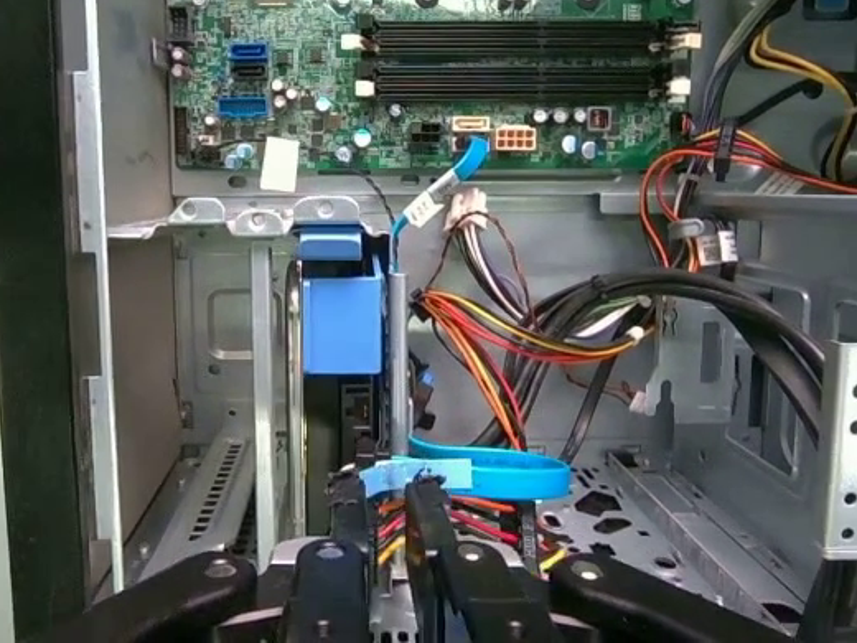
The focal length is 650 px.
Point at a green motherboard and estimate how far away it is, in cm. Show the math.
Location: (376, 9)
Opposite edges: (168, 11), (694, 11)
Apparent size = 694 - 168 = 526 px
Real size ≈ 24.8 cm
Depth = focal length * real size / apparent size = 650 * 24.8 / 526 = 30.6 cm
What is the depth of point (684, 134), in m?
0.307
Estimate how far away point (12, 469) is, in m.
0.164
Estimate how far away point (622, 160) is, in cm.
31.4
